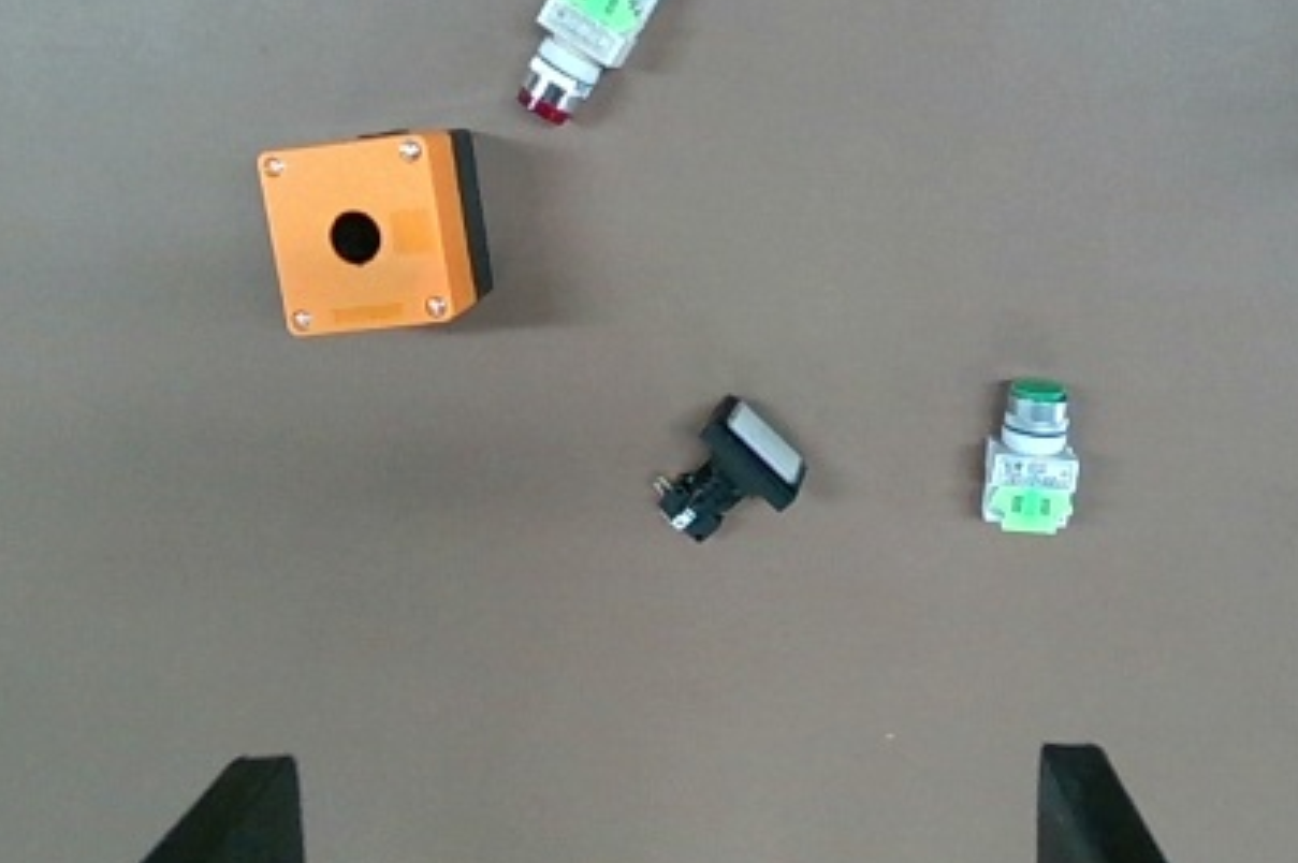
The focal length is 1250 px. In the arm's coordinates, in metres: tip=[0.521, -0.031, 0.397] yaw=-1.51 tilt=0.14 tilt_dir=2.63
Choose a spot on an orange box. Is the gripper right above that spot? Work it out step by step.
Orange box: pixel (378, 239)
Going straight down, the gripper lands at: (802, 257)
Offset right in the image ≈ -0.169 m
Offset up in the image ≈ 0.019 m
Image right, in the arm's axes = (cos(yaw), sin(yaw)) = (cos(-1.51), sin(-1.51)) = (0.061, -0.998)
Image up, in the arm's axes = (-sin(yaw), cos(yaw)) = (0.998, 0.061)
Move = offset right · image right + offset up · image up = -0.169 · (0.061, -0.998) + 0.019 · (0.998, 0.061) = (0.009, 0.170) m
Target = tip + move = (0.521, -0.031) + (0.009, 0.170) = (0.530, 0.139) m
Length of the move = √(0.009² + 0.170²) = 0.170 m
Lined up (within 0.02 m)? 0.170 ≥ 0.02, so no
